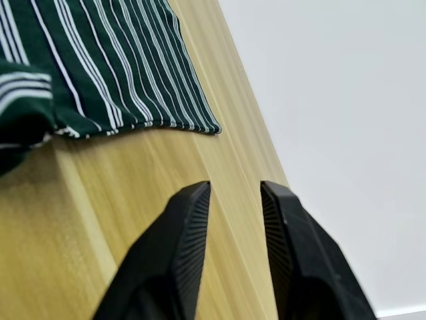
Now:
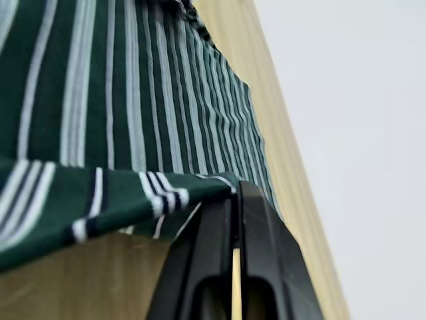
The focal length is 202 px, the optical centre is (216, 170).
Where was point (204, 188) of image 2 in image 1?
moved
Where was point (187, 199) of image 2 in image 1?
moved
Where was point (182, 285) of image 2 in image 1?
on the gripper
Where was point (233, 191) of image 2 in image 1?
moved
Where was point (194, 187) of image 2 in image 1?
moved
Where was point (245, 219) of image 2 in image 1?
on the gripper
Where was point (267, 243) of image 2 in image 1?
on the gripper
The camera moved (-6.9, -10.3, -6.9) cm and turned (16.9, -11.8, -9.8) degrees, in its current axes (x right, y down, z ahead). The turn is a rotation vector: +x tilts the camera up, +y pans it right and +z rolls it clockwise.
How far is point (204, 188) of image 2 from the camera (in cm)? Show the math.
In image 1: it moved, so can't triangulate
Depth by eye ≈ 7.8 cm
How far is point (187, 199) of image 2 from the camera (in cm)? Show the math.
In image 1: it moved, so can't triangulate
Depth by eye ≈ 7.5 cm
